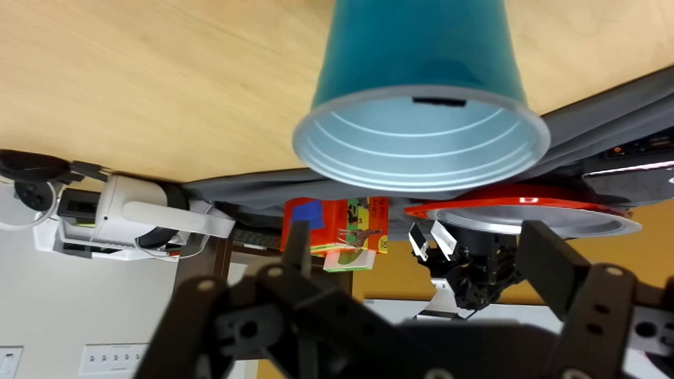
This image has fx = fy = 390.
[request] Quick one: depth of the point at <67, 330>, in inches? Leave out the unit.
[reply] 62.9
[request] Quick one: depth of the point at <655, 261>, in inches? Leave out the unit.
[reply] 42.0
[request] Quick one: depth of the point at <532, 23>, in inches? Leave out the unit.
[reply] 10.0
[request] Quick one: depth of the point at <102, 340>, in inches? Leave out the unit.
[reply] 66.1
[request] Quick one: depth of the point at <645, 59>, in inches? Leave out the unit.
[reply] 11.2
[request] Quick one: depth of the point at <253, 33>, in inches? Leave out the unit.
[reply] 10.9
